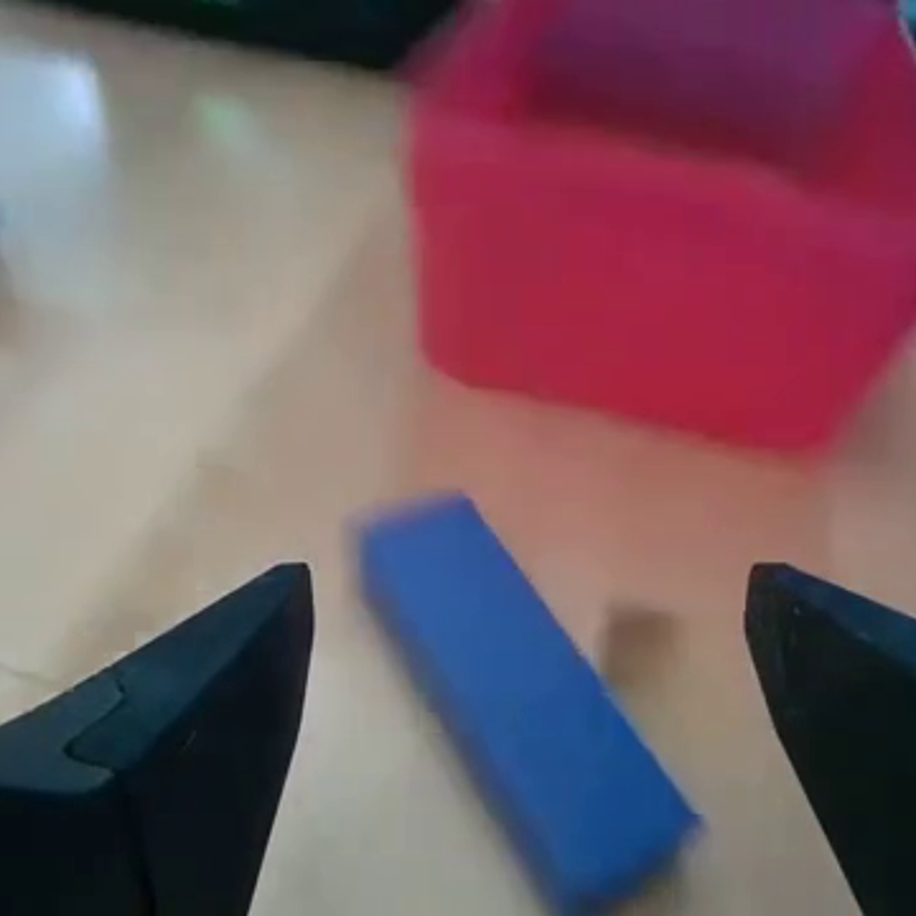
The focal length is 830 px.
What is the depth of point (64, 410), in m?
0.198
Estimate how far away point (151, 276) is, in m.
0.244
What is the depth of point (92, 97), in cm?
33.0
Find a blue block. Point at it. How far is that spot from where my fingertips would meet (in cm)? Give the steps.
Where the fingertips would meet: pixel (523, 610), depth ≈ 11.0 cm
Blue block: pixel (596, 815), depth ≈ 12.7 cm
Forward = object depth - fingertip depth = 12.7 - 11.0 = 1.7 cm
Right of the fingertips ≈ 1.3 cm
Down from the fingertips ≈ 3.5 cm
Total distance = √(forward² + right² + down²) = √(1.7² + 1.3² + 3.5²) = 4.1 cm
